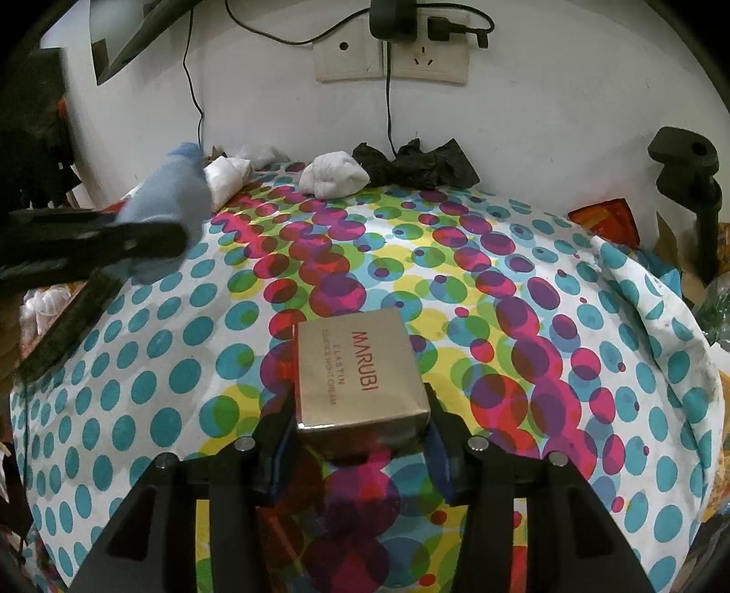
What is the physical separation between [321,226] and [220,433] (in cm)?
17.9

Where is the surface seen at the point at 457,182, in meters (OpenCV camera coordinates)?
(0.101, -0.136, 0.255)

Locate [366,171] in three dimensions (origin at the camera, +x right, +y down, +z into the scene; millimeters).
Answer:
(7, -146, 260)

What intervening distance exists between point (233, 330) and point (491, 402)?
154 mm

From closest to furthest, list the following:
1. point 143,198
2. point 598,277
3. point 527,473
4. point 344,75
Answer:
point 527,473, point 143,198, point 598,277, point 344,75

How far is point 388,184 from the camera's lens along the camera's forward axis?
0.277 meters

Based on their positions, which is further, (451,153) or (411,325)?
(451,153)

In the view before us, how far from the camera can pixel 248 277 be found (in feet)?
0.643

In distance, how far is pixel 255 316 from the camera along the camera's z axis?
6.71 inches

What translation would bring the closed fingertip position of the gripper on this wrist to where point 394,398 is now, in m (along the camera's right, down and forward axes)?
(0.010, -0.010, -0.044)

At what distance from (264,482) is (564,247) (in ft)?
0.893

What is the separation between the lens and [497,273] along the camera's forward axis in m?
0.180

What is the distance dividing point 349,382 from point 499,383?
0.282ft

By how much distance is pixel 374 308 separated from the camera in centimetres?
16.8

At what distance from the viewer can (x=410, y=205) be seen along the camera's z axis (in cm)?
24.6

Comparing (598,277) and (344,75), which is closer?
(598,277)

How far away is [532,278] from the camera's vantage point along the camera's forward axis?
0.175m

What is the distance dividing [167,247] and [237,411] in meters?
0.094

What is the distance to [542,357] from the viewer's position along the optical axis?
135 mm

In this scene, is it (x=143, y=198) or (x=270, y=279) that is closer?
(x=143, y=198)

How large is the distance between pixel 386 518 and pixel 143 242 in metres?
0.172

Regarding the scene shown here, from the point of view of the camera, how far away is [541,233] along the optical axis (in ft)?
0.694

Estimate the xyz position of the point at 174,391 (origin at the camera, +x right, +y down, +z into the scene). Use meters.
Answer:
(-0.111, 0.046, 0.137)

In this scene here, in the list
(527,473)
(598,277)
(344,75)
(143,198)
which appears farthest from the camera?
(344,75)

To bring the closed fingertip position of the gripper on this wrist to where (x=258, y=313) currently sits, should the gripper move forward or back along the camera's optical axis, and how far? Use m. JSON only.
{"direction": "forward", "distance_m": 0.043}

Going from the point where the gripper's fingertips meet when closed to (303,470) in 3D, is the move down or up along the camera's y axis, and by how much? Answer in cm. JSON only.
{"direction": "down", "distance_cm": 3.3}

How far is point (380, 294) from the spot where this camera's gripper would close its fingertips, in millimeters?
68
